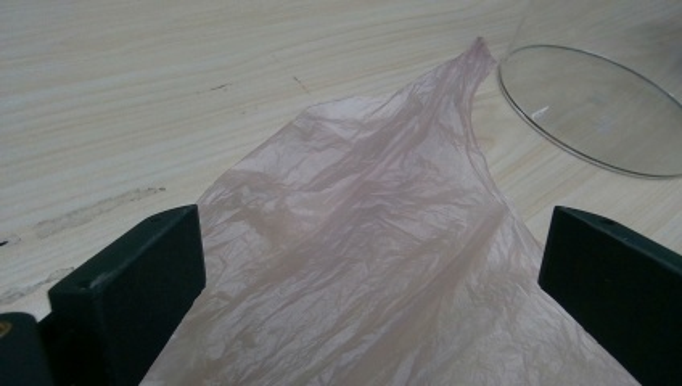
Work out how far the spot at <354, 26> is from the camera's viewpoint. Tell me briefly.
The camera is separated from the spot at <354, 26> by 26.9 centimeters.
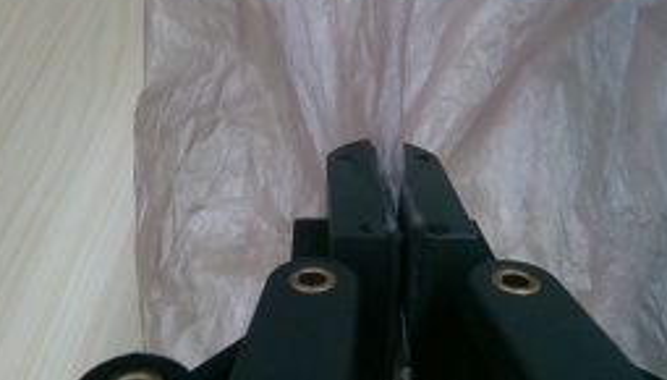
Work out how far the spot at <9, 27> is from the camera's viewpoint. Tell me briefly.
The camera is separated from the spot at <9, 27> by 46.0 centimeters.
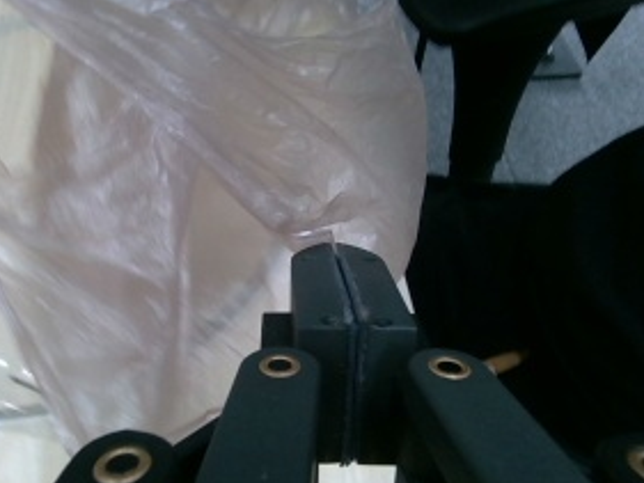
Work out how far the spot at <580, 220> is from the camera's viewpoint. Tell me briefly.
The camera is separated from the spot at <580, 220> by 39.0 centimeters.
